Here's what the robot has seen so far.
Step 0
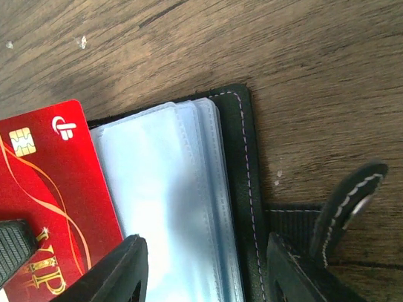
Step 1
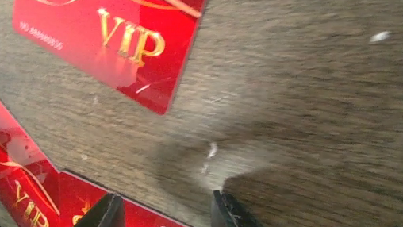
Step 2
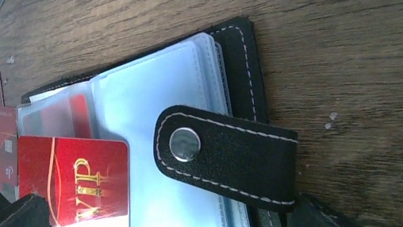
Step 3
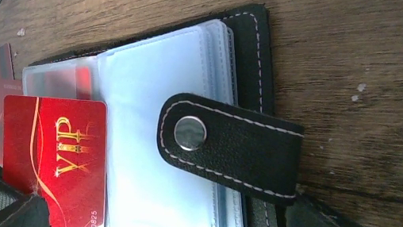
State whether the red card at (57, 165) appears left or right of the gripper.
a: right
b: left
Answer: b
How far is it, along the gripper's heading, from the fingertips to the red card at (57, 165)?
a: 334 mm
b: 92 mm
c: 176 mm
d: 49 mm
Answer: d
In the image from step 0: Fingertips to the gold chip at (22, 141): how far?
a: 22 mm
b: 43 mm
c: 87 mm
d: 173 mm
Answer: c
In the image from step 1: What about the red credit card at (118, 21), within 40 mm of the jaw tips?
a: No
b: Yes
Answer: a
